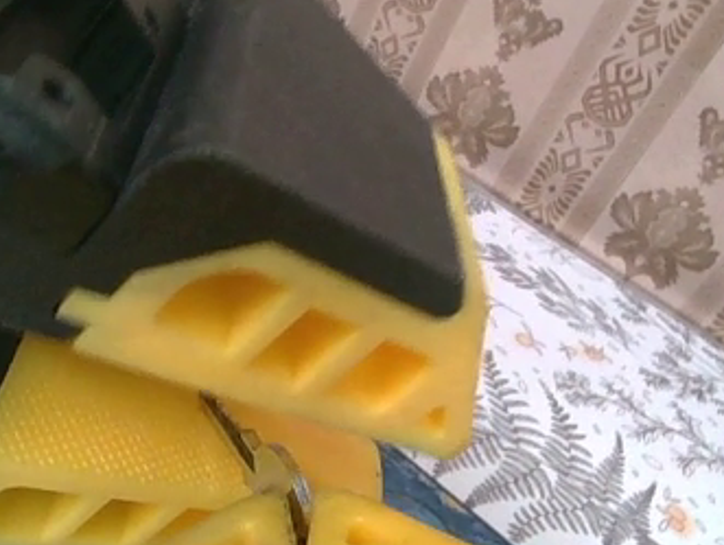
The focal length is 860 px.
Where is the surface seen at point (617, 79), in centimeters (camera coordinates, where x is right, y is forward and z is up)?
(15.2, 51.8, 11.6)

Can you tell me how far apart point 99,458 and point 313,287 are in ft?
0.115

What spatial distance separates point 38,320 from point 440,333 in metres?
0.041

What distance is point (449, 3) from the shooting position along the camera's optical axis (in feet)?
1.788

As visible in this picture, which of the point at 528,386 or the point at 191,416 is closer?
the point at 191,416

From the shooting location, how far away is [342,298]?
0.266ft

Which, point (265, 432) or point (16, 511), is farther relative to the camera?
point (265, 432)

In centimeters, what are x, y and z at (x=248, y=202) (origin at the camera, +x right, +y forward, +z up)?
(-0.9, 6.8, 0.6)

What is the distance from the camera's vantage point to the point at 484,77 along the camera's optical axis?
0.556m

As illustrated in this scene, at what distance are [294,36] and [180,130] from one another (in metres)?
0.027

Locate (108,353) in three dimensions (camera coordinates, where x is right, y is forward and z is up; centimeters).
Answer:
(-2.3, 7.7, -0.7)

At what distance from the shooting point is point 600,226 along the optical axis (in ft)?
1.849

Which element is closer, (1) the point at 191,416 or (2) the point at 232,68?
(2) the point at 232,68

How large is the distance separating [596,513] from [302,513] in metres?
0.331

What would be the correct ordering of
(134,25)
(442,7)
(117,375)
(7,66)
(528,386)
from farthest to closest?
(442,7)
(528,386)
(117,375)
(134,25)
(7,66)

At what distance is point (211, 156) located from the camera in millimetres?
64

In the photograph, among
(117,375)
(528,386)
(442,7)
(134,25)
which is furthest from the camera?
(442,7)

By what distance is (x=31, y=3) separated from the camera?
0.071 m

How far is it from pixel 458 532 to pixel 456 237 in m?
0.188

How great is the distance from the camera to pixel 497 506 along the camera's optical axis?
1.217 ft

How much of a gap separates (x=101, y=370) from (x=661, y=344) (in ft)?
1.463

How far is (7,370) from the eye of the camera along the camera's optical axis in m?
0.095

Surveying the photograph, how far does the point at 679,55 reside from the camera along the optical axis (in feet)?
1.629
